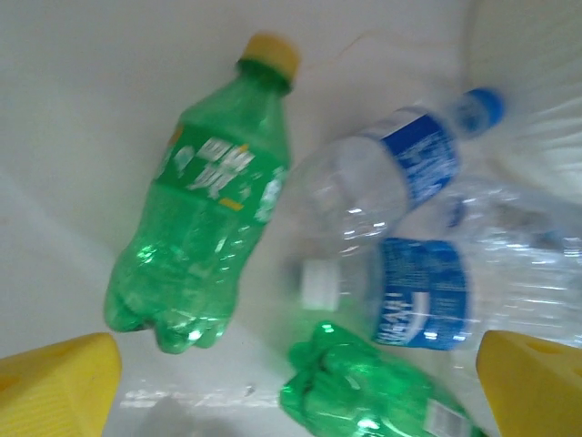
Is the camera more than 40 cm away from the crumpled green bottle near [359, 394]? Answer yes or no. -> no
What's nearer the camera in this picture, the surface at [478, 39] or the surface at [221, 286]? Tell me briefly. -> Pretty sure it's the surface at [221, 286].
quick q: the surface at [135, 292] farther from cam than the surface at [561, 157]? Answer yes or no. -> no
